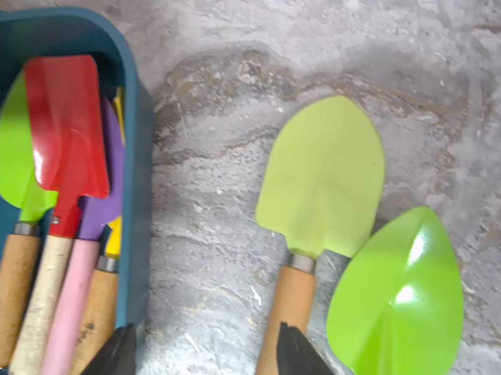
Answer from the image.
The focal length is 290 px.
The lateral shift required before the jaws line up with the pale green shovel at (x=323, y=177) is 76 millimetres right.
The lateral shift required before the jaws line up with the bright green shovel at (x=399, y=304) is 117 millimetres right.
The lateral shift required before the jaws line up with the red shovel at (x=66, y=133) is 105 millimetres left.
To line up on the red shovel at (x=66, y=133), the camera view shows the gripper should go up.
